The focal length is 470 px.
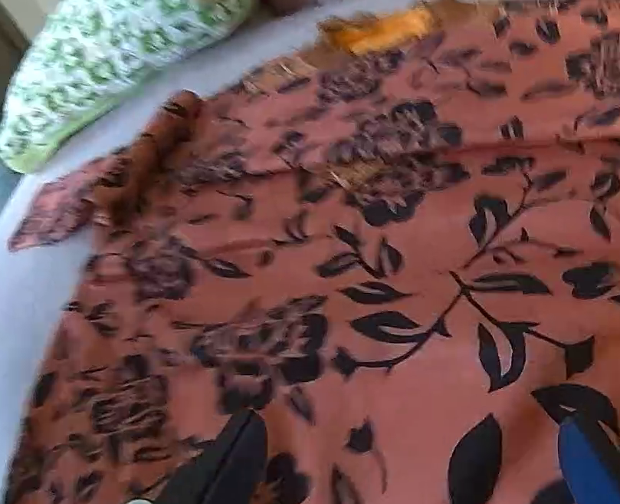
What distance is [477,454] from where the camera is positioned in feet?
0.46

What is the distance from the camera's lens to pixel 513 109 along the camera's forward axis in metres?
0.24

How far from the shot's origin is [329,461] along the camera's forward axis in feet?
0.54

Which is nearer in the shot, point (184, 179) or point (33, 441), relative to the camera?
point (33, 441)

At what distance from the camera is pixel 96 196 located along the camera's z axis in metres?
0.39

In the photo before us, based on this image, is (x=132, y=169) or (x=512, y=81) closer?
(x=512, y=81)

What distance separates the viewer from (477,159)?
9.17 inches

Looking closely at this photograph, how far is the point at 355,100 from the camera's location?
31.3 cm

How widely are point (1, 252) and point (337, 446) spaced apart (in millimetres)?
643

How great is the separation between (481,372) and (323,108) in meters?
0.23

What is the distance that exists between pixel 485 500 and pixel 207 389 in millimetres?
137

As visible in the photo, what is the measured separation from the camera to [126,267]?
0.33 m

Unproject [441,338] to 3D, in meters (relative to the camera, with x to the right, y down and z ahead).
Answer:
(0.051, 0.034, 0.176)

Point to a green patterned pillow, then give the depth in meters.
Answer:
(132,37), 0.571 meters

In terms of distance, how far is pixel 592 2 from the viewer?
0.892ft

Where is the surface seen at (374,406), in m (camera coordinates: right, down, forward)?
(0.023, 0.058, 0.170)

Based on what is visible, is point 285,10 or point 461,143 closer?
point 461,143

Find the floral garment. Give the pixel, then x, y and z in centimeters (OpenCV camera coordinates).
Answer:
(439,298), at (5.4, 1.9, 19.0)

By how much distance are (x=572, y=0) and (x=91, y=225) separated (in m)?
0.48
